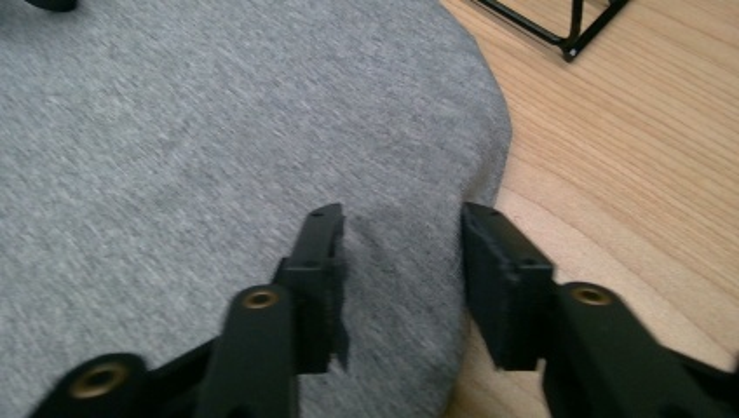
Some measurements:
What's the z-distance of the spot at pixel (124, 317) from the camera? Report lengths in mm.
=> I'd estimate 91 millimetres.
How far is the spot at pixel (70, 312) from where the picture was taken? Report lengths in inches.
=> Maybe 3.6 inches.
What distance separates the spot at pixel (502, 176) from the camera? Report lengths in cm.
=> It's roughly 12.0 centimetres from the lens.
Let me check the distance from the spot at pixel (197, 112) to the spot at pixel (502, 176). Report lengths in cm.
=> Best guess: 9.8 centimetres.
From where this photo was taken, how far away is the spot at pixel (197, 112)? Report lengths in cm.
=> That's 11.7 centimetres.
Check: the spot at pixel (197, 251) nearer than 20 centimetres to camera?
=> Yes
